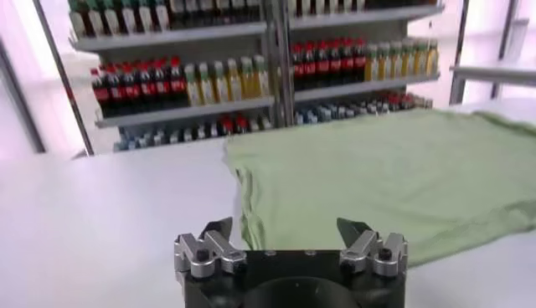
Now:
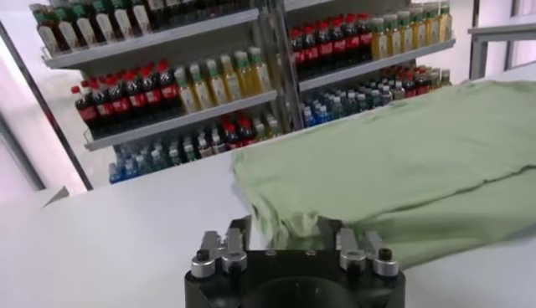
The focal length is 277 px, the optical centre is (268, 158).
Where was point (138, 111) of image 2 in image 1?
[148, 98]
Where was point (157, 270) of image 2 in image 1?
[158, 200]
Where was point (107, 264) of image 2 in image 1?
[121, 195]
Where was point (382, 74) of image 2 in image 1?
[372, 95]
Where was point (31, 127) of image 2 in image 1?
[43, 101]
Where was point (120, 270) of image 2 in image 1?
[131, 199]
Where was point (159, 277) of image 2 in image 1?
[158, 204]
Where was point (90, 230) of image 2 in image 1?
[107, 176]
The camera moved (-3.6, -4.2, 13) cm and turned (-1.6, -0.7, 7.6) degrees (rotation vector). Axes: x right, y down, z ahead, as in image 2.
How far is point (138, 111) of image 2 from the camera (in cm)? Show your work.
Match in image 1: (148, 98)
Lens distortion: small
With the camera's turn undone = (148, 98) rotated by (1.6, 0.7, -7.6) degrees = (144, 106)
Shift in x = 144 - 138 = 6 px, too small to triangulate
Depth by eye: about 124.1 cm
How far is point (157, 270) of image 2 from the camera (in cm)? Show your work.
Match in image 1: (158, 200)
Lens distortion: small
With the camera's turn undone = (158, 200) rotated by (1.6, 0.7, -7.6) degrees = (168, 206)
Shift in y = 206 - 270 = -64 px
Pixels from centre = 206 - 158 = 48 px
Depth = (focal length * move down - pixels from centre * move ahead) / shift = (277 * (-4.2) - 48 * 13) / (-64) = (-1163.4 - 624) / (-64) = -1787.4 / (-64) = 27.9 cm
